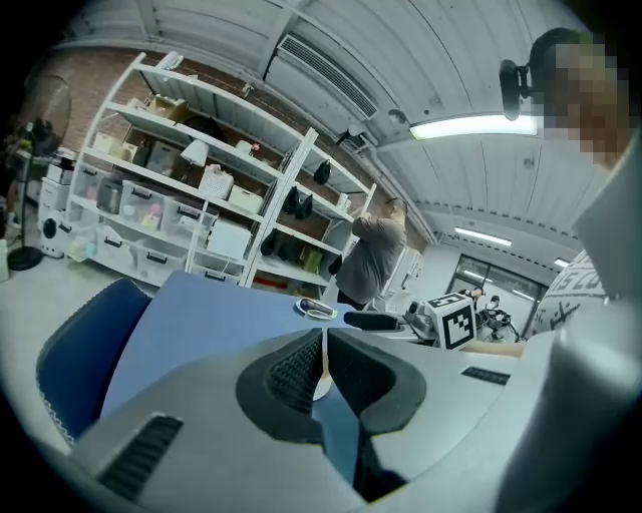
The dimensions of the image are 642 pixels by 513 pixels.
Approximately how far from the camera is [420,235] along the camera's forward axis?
4.053 metres

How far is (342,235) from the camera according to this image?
6.548 feet

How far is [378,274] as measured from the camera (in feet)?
3.843

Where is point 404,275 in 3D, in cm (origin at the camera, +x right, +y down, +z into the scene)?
(214.8, 54.2, 362.4)

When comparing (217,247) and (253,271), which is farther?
(253,271)

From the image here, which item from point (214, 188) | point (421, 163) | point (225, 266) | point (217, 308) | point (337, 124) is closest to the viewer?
point (217, 308)

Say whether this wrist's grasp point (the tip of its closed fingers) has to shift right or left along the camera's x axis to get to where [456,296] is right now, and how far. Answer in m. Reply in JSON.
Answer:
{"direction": "right", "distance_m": 0.211}

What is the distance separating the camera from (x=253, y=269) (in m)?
1.313

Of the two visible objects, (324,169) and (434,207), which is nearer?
(324,169)

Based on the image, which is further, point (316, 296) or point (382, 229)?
point (316, 296)

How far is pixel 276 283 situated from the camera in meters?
1.970

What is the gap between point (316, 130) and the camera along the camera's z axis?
1787 millimetres

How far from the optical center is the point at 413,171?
2293 millimetres

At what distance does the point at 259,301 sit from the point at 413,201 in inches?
155.70

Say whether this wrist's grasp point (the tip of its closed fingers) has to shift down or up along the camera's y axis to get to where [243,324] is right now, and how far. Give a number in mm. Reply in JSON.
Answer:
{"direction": "down", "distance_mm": 115}

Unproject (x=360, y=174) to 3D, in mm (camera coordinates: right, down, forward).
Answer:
(666, -1365, 2385)

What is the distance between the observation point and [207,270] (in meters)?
1.053

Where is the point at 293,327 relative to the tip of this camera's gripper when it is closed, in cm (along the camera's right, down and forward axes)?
(-8.9, 15.7, 29.7)

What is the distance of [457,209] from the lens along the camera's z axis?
7.878 feet

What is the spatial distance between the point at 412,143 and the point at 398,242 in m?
1.482

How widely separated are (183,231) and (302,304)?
1.138 meters

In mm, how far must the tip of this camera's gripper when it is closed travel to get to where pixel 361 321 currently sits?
172

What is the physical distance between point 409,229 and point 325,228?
2638 millimetres

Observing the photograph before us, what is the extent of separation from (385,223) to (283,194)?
0.889 m

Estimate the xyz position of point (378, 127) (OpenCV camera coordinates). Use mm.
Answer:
(814, -1815, 1721)

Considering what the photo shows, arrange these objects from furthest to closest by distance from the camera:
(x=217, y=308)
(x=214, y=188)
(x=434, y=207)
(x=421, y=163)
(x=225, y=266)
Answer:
(x=434, y=207) → (x=421, y=163) → (x=225, y=266) → (x=214, y=188) → (x=217, y=308)

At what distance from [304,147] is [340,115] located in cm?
83.9
